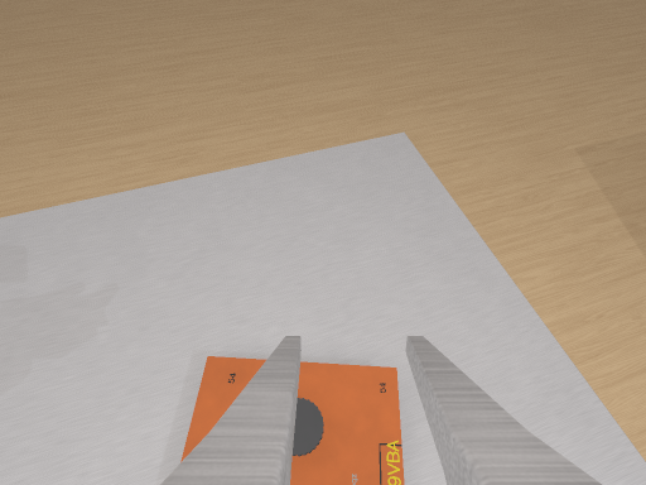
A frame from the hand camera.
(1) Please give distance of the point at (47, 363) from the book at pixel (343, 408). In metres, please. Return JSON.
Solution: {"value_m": 0.39}
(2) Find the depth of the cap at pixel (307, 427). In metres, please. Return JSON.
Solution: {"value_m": 0.35}
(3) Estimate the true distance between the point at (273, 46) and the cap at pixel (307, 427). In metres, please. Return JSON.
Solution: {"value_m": 2.70}
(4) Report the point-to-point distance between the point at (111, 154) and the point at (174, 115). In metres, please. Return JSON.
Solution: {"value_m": 0.42}
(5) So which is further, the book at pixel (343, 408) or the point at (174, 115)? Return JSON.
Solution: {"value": "point at (174, 115)"}
